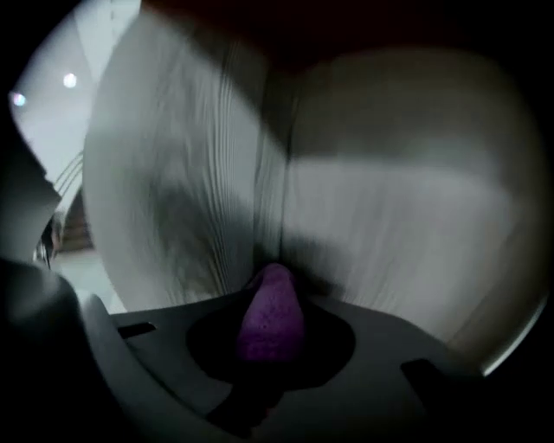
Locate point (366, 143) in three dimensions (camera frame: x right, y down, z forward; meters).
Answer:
(0.058, -0.050, 0.067)

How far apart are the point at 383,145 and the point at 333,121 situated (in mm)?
40

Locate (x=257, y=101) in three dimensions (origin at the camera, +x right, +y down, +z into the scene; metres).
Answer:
(-0.014, -0.084, 0.073)

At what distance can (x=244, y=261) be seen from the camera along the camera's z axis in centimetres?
11.0

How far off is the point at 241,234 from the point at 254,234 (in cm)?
1.2

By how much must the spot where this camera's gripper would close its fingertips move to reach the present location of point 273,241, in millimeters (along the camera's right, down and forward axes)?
(4, -33, 16)

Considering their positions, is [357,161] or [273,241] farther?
[273,241]

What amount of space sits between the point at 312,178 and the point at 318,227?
0.039 meters

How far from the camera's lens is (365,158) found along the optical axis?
70 millimetres

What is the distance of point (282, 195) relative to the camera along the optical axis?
4.50 inches

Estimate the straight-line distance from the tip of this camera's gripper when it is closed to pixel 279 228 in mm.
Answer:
48

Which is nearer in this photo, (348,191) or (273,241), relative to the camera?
(348,191)

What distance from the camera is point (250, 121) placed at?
0.252 feet

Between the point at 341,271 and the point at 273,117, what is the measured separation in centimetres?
13.3

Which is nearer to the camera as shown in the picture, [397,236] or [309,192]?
[397,236]

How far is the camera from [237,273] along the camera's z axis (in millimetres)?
108

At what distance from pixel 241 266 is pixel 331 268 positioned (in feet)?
0.250

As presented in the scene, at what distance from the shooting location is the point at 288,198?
114 mm

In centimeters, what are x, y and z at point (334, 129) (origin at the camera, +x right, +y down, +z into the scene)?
(4.2, -6.6, 7.9)

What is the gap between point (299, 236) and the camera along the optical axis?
115 millimetres

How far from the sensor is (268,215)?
11.1 centimetres

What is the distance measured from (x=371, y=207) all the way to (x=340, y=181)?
0.090 ft

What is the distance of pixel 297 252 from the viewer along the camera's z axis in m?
0.118
